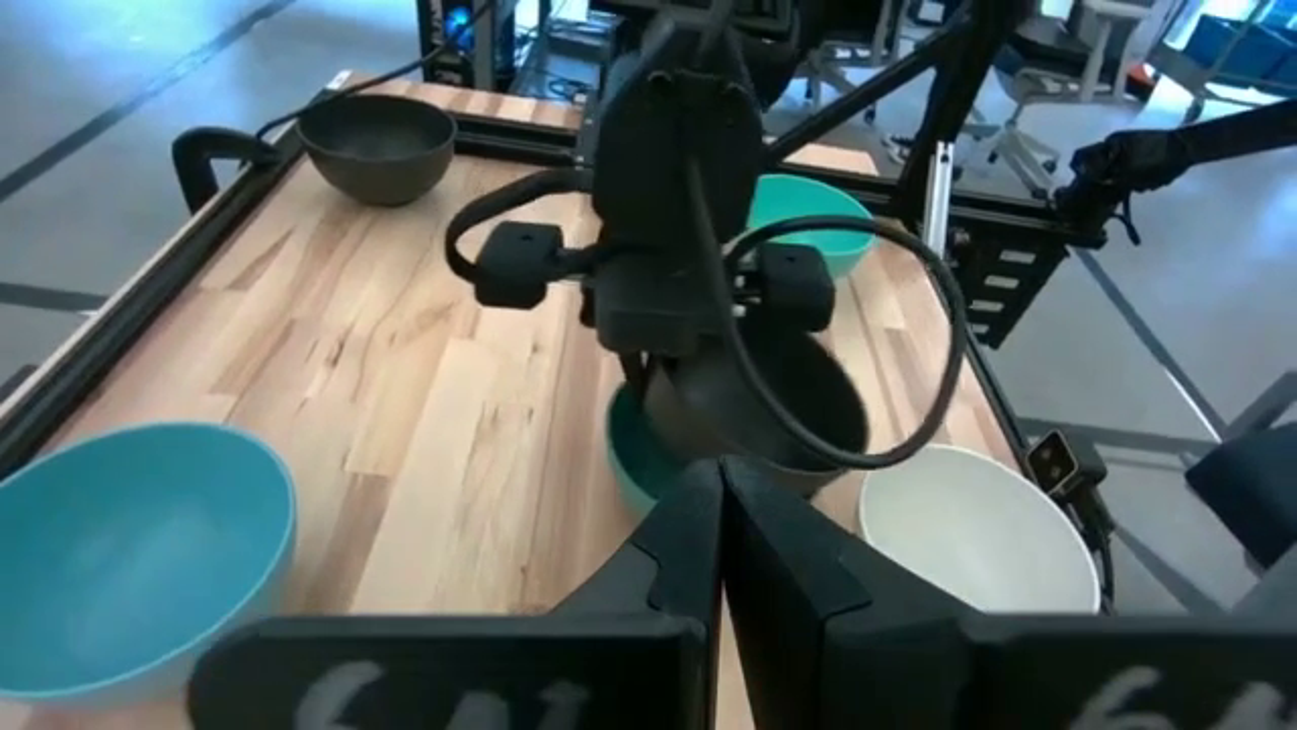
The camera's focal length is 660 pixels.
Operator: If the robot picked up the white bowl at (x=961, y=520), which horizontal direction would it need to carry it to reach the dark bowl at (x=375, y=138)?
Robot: Left
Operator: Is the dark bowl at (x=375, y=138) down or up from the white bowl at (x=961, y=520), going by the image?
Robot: Up
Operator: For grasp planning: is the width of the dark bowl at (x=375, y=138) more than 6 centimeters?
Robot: Yes
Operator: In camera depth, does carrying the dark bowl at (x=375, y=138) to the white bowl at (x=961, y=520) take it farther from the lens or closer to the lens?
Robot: Closer
